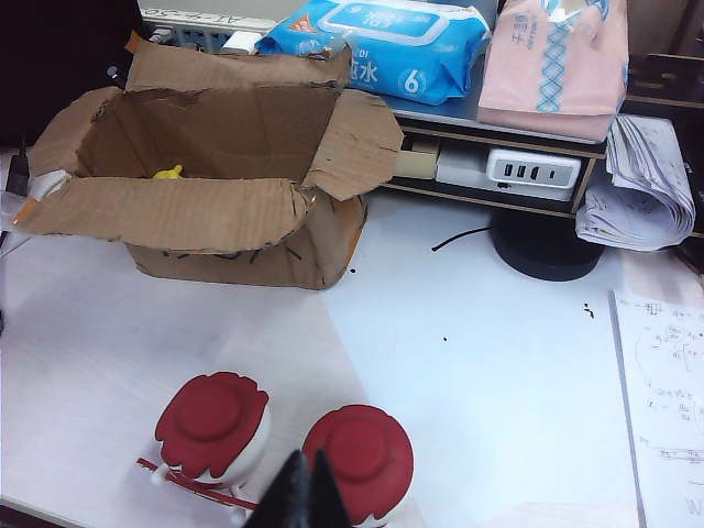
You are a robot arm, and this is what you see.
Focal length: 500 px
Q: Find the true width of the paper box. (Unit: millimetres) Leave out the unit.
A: 201
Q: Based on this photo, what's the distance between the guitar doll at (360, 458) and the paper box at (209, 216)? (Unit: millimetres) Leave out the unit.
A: 184
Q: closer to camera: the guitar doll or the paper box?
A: guitar doll
